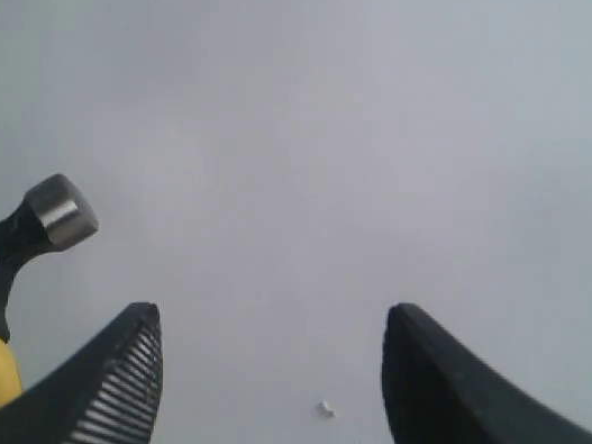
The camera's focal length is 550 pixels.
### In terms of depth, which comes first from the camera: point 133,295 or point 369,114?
point 369,114

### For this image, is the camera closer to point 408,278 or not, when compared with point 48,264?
Yes

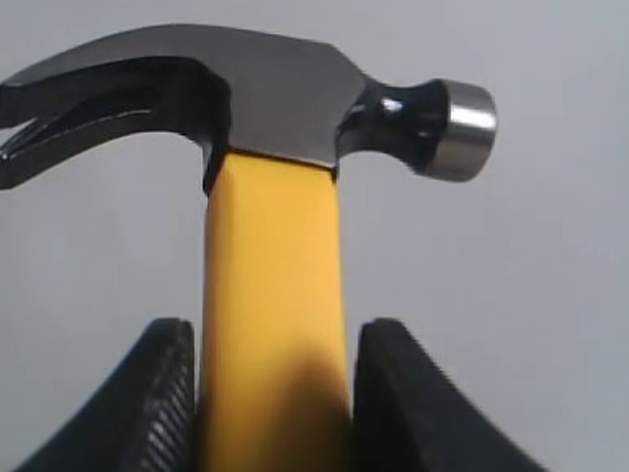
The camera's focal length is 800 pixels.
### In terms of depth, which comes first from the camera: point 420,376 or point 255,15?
point 420,376

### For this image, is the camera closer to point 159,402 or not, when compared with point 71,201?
Yes

